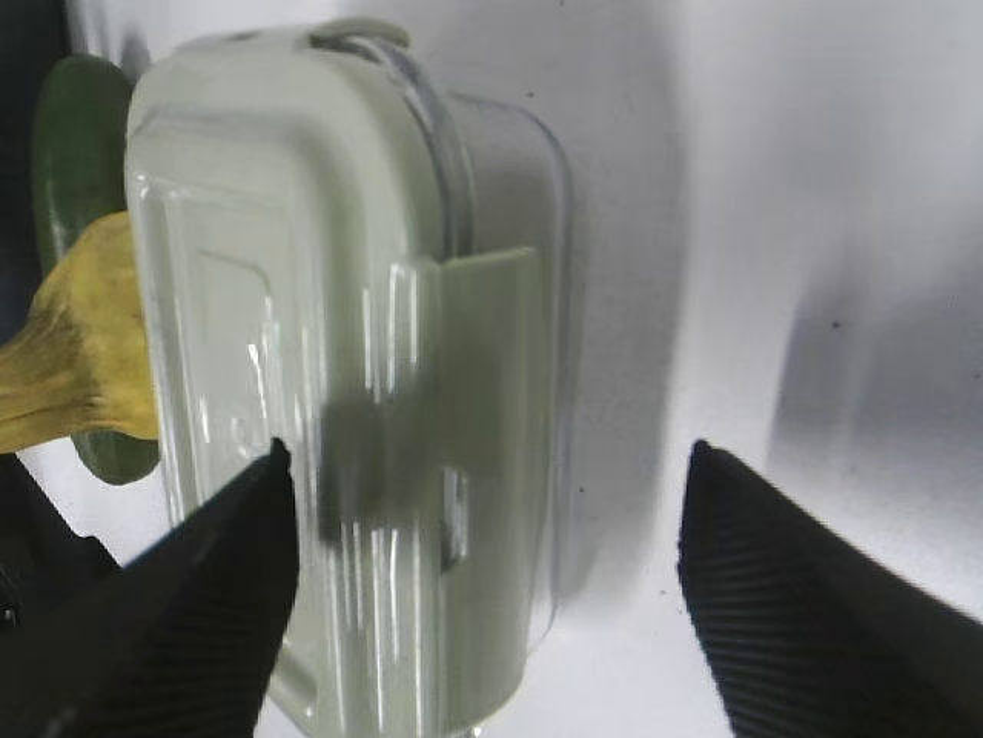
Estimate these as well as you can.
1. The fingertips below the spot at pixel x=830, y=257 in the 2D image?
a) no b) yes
b
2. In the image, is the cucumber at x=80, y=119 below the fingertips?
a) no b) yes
a
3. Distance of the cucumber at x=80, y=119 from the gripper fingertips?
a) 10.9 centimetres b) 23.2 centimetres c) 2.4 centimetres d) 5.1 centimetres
b
